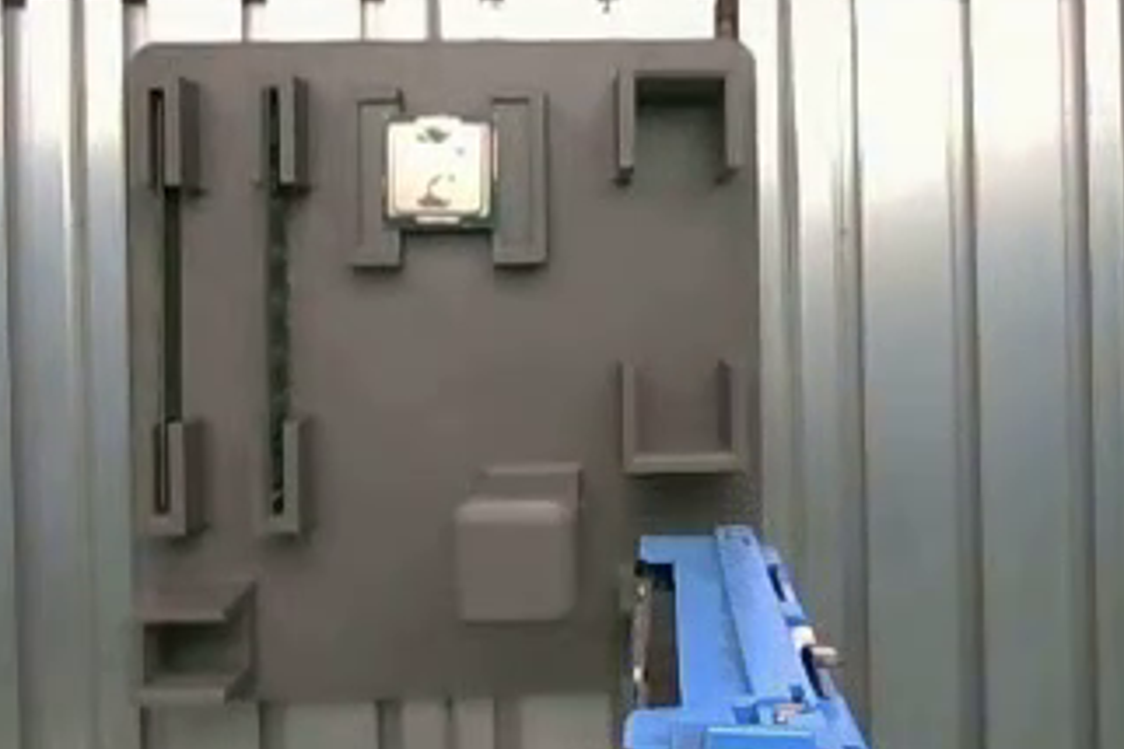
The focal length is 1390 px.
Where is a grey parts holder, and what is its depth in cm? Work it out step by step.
Location: (446, 285)
Edge pixels: (441, 47), (447, 695)
Apparent size = √((447 − 441)² + (695 − 47)²) = 648 px
Real size ≈ 21.4 cm
Distance from the camera = focal length × real size ÷ apparent size = 1390 × 21.4 ÷ 648 = 45.9 cm
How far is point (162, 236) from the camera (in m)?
0.444
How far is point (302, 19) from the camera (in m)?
0.462
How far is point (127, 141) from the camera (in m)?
0.458
